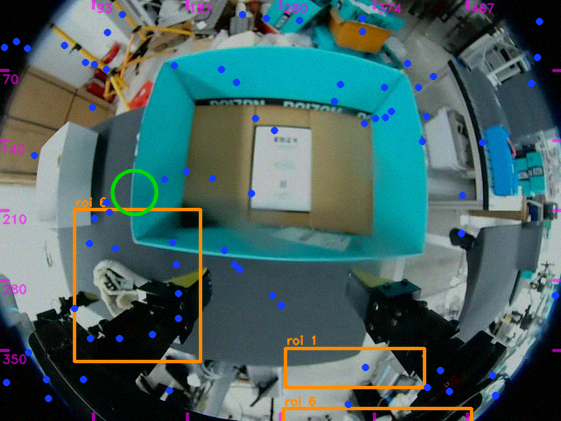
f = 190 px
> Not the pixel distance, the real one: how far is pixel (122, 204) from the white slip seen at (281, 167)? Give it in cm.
Around 41.0 centimeters
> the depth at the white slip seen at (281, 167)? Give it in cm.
Around 34.8 centimeters
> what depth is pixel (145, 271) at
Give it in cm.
Around 34.6 centimeters
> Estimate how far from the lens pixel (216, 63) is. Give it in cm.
Around 21.6 centimeters
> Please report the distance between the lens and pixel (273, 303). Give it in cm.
Around 35.2 centimeters
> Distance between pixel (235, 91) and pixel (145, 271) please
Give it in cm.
Around 45.2 centimeters
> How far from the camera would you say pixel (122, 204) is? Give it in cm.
Around 34.4 centimeters
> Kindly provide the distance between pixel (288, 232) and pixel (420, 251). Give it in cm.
Around 21.1 centimeters
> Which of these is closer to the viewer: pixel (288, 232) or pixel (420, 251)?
Pixel (420, 251)
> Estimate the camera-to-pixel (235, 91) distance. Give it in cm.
Around 29.5 centimeters
